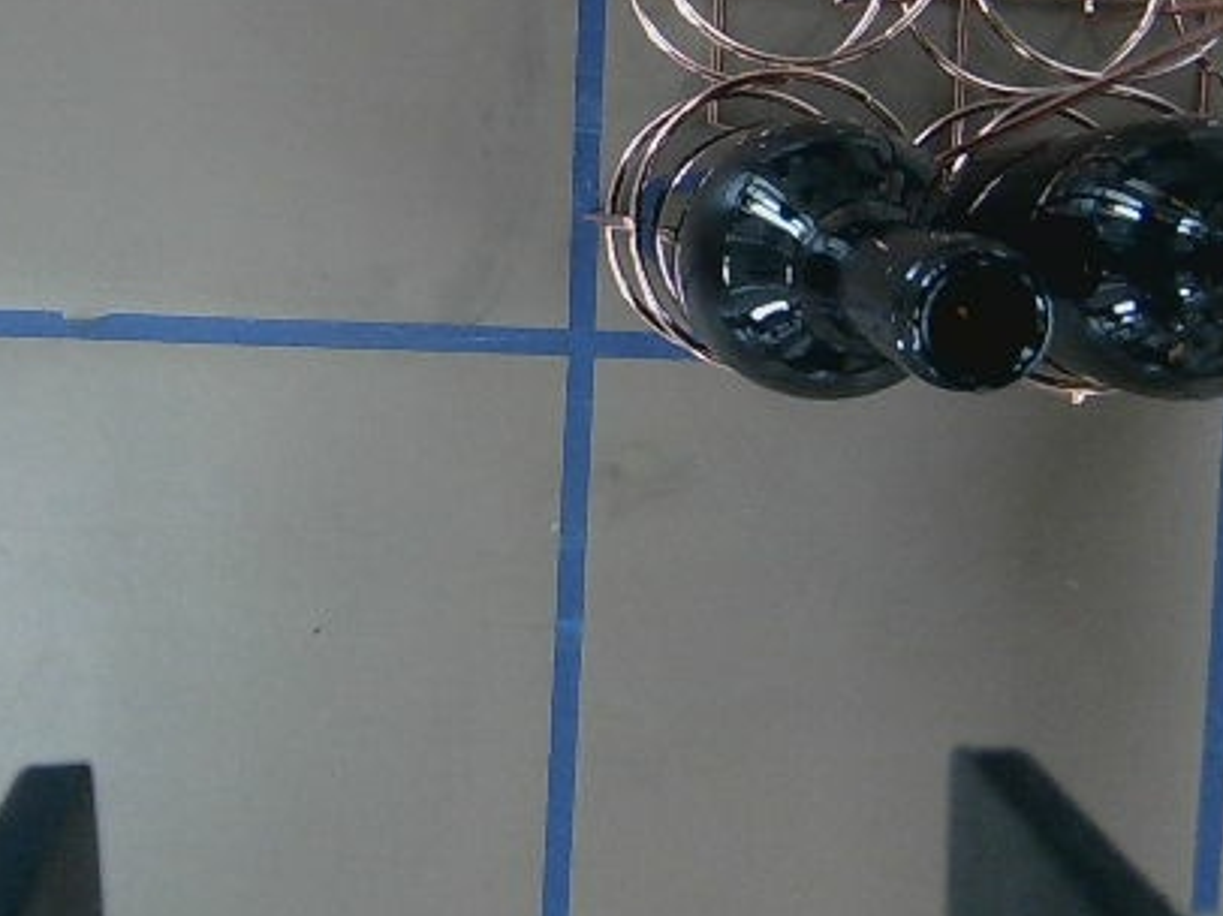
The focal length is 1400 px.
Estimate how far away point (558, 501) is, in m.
0.512
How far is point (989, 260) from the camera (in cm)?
25.4
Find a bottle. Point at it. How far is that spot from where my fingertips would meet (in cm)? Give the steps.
Where the fingertips would meet: at (513, 781), depth ≈ 16.0 cm
Bottle: at (808, 278), depth ≈ 33.3 cm
Ahead = object depth − fingertip depth = 33.3 − 16.0 = 17.3 cm
Right of the fingertips ≈ 8.3 cm
Down from the fingertips ≈ -5.7 cm
Total distance = √(ahead² + right² + down²) = √(17.3² + 8.3² + (-5.7)²) = 20.0 cm
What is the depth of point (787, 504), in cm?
51.0
